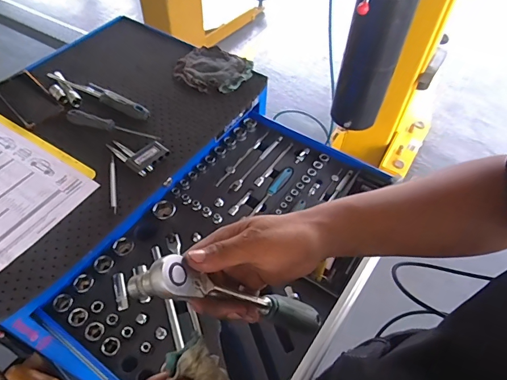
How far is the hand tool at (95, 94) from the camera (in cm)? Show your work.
Edge pixels: (49, 78), (150, 115)
True size parallel to the image plane ≈ 22.5 cm
Size in pixels = √((150 - 49)² + (115 - 78)²) = 108 px
Focal length ≈ 380 px
Distance from the camera = focal length · true size / size in pixels = 380 · 22.5 / 108 = 79.2 cm
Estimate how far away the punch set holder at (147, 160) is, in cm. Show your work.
Edge pixels: (132, 171), (161, 143)
True size parallel to the image plane ≈ 7.3 cm
Size in pixels = √((161 - 132)² + (171 - 143)²) = 40 px
Distance from the camera = focal length · true size / size in pixels = 380 · 7.3 / 40 = 69.3 cm
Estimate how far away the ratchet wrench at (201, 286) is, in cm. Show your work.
Edge pixels: (128, 280), (319, 318)
True size parallel to the image plane ≈ 19.4 cm
Size in pixels = √((319 - 128)² + (318 - 280)²) = 195 px
Distance from the camera = focal length · true size / size in pixels = 380 · 19.4 / 195 = 37.8 cm
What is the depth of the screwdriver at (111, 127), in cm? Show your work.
Edge pixels: (65, 114), (157, 141)
True size parallel to the image plane ≈ 18.5 cm
Size in pixels = √((157 - 65)² + (141 - 114)²) = 96 px
Distance from the camera = focal length · true size / size in pixels = 380 · 18.5 / 96 = 73.2 cm
